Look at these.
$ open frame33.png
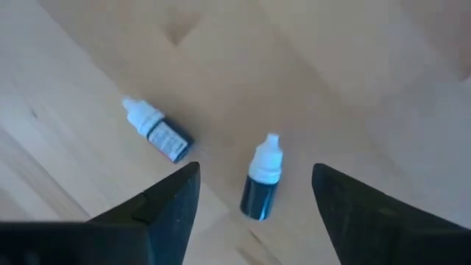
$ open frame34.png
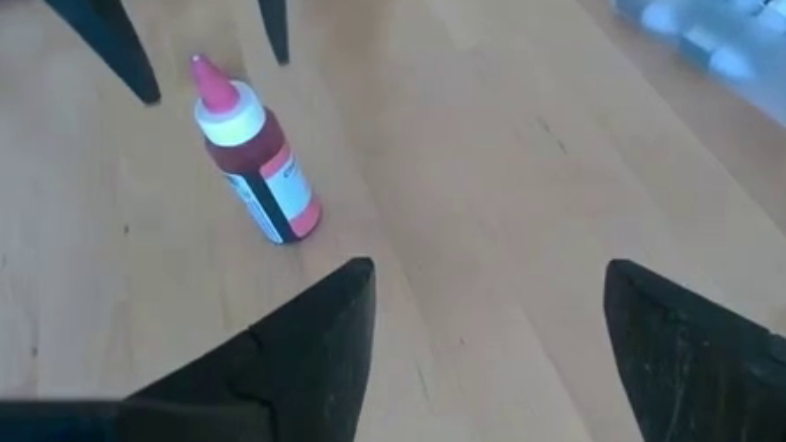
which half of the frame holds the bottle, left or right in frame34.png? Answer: Left.
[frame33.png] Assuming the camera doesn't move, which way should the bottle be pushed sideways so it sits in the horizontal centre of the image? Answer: Right.
